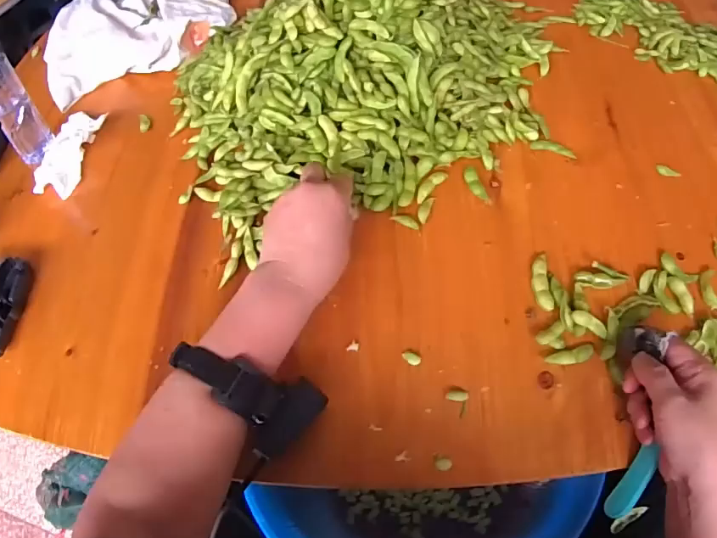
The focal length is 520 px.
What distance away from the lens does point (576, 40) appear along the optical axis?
1.945ft

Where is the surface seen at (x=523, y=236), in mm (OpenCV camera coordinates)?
(153, -29, 468)

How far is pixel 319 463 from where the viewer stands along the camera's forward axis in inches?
15.28

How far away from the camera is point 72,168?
55.6 centimetres

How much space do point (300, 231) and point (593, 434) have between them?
281mm

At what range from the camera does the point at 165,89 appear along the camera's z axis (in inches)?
24.65

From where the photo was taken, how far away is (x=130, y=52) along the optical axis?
2.064 feet

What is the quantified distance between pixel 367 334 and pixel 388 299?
0.123ft

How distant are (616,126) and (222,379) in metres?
0.481

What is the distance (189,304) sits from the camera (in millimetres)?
474

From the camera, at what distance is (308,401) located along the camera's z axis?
39.2 cm

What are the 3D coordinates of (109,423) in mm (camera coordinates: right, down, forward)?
(-230, 145, 423)

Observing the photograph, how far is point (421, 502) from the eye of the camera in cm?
64.8

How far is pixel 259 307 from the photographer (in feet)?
1.233

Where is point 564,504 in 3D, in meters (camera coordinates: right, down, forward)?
(0.223, 0.286, 0.534)
